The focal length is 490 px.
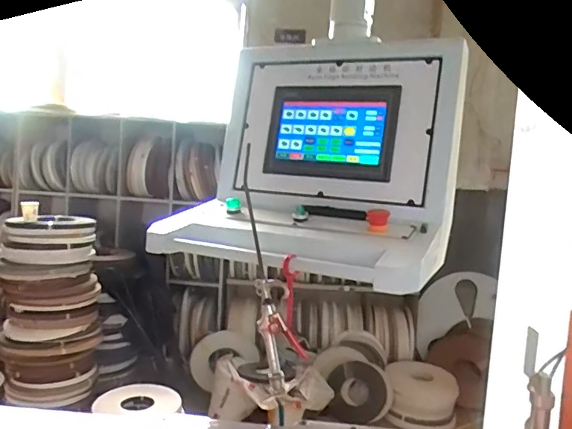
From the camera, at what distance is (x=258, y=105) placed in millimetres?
1078

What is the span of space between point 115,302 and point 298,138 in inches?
83.09

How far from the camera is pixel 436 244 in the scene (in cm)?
82.2

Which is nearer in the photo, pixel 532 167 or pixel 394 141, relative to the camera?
pixel 394 141

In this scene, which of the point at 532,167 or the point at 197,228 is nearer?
the point at 197,228

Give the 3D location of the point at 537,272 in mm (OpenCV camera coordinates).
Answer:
(596, 139, 1154)

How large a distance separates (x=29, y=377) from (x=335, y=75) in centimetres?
216.9

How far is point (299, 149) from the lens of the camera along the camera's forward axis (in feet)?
3.385

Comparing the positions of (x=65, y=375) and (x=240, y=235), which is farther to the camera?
(x=65, y=375)

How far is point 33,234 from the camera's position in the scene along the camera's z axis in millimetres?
2249

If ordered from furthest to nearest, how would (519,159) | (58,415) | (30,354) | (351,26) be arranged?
(30,354) → (519,159) → (351,26) → (58,415)

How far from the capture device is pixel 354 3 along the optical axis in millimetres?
1023

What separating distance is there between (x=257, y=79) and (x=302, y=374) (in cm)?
194.7

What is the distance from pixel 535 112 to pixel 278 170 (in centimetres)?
59.1

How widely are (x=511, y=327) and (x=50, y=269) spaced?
203.2 cm

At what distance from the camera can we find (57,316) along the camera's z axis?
238.0 centimetres

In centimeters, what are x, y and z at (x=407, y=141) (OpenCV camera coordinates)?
(23.3, -13.9, 93.4)

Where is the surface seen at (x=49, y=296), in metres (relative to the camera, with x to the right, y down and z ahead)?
(-1.141, 0.397, 2.349)

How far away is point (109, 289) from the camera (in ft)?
9.034

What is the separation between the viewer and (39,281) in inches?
90.85

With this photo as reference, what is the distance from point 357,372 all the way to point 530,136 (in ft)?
6.585

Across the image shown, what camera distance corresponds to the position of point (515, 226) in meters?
1.173

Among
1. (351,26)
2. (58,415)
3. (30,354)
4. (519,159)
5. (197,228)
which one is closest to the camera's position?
(58,415)
